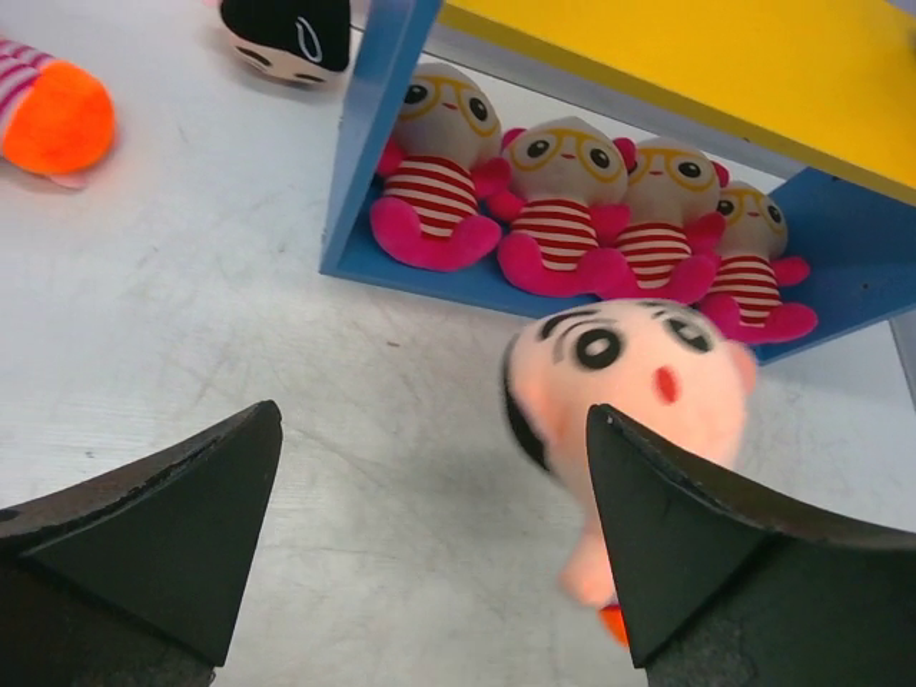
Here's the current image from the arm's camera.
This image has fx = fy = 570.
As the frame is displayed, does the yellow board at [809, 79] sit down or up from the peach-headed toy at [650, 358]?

Up

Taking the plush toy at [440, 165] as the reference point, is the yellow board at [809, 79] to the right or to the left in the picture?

Right

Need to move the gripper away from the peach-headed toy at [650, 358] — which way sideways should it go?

Left

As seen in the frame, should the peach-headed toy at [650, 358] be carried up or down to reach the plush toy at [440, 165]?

Up

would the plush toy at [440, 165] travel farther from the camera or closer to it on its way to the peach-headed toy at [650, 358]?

Closer

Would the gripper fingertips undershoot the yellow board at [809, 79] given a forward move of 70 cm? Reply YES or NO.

NO

